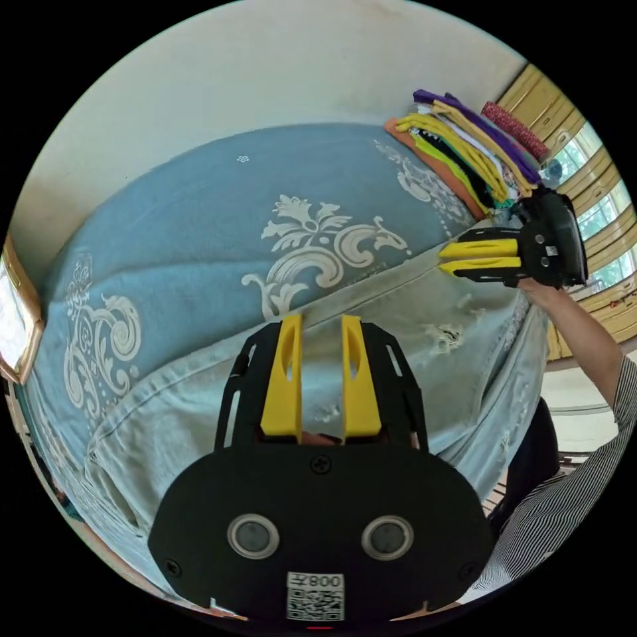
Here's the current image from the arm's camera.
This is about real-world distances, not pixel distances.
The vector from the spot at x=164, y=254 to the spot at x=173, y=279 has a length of 5 centimeters.
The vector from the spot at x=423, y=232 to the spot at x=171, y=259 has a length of 42 centimeters.
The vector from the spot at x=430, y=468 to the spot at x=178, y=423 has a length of 23 centimeters.
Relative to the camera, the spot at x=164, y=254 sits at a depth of 20 centimeters.
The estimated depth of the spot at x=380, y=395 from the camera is 7 centimeters.
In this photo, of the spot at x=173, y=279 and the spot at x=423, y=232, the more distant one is the spot at x=423, y=232.
